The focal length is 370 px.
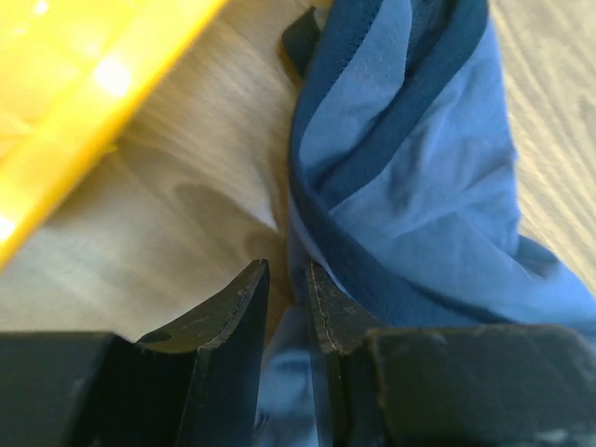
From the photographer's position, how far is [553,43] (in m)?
0.18

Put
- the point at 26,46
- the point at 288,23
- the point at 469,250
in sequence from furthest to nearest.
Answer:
the point at 469,250 > the point at 288,23 > the point at 26,46

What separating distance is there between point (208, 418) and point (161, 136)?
0.357ft

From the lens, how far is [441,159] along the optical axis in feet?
0.53

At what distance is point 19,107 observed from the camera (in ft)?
0.40

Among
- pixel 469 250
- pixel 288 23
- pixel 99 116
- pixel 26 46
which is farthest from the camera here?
pixel 469 250

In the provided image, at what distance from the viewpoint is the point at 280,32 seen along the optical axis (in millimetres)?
145

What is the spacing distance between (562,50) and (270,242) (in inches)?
7.11

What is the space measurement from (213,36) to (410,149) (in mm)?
92

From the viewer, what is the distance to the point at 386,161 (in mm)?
157

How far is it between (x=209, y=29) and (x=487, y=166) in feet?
0.43

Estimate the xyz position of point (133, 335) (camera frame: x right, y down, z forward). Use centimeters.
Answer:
(-7.1, 4.5, 15.3)

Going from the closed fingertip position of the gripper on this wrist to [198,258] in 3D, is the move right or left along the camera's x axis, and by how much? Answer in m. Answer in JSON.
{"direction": "left", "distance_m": 0.037}

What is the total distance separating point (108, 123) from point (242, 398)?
78 millimetres

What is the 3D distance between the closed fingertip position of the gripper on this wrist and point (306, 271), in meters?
0.02

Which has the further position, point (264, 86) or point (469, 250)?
point (469, 250)

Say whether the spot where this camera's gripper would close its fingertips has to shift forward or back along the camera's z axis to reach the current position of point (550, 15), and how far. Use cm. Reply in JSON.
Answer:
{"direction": "forward", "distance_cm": 3.1}

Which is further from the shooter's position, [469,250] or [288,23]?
[469,250]

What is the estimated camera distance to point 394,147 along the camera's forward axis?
157 mm

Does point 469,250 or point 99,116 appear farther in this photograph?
point 469,250

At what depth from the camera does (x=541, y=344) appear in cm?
3.3

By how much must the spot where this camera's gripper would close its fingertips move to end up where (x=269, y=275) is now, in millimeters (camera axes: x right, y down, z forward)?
(-7, 3, 6)

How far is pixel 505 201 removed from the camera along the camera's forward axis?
0.566 feet

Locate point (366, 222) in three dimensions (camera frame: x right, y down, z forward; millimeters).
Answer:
(28, -3, 157)

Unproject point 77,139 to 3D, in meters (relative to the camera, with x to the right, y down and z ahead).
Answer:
(-0.048, -0.019, 0.078)

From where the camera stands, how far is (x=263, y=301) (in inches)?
5.35

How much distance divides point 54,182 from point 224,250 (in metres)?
0.08
